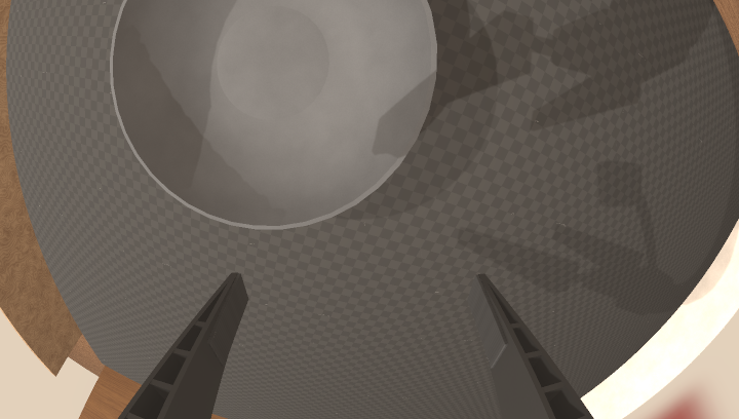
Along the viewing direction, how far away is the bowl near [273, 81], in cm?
17.9 centimeters.
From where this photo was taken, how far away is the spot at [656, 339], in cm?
43.4 centimeters.
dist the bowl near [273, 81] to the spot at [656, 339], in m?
0.927 meters.
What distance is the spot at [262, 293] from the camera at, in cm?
28.6 centimeters.
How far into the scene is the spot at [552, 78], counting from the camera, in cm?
18.1 centimeters.
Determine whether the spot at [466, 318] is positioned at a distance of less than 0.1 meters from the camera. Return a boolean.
False
